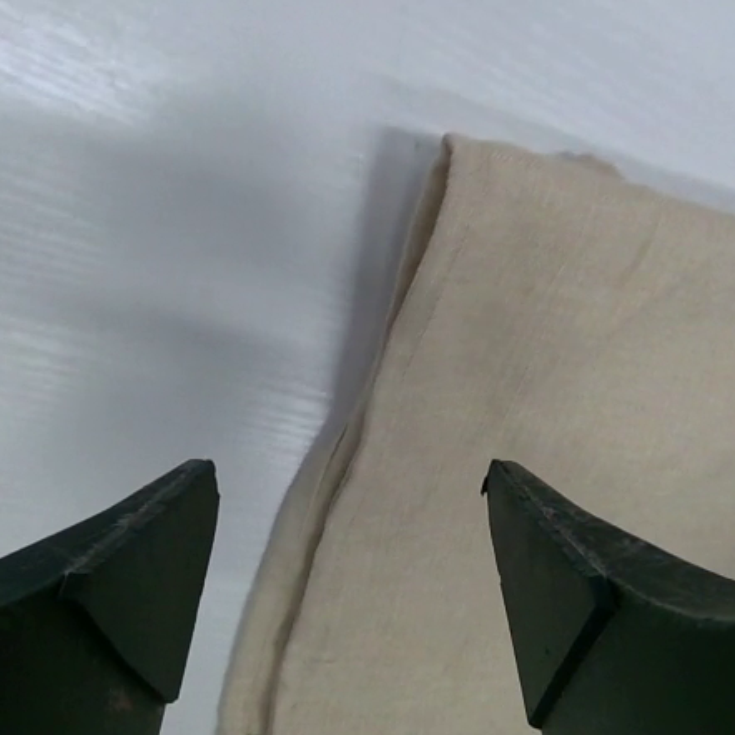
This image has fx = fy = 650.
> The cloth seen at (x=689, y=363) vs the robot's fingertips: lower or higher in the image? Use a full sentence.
The cloth seen at (x=689, y=363) is higher in the image.
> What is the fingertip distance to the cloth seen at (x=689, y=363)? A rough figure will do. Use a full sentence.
The cloth seen at (x=689, y=363) lies roughly 16 cm from the fingertips.
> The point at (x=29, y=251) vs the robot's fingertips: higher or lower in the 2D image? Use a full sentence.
In the 2D image, the point at (x=29, y=251) appears higher than the robot's fingertips.
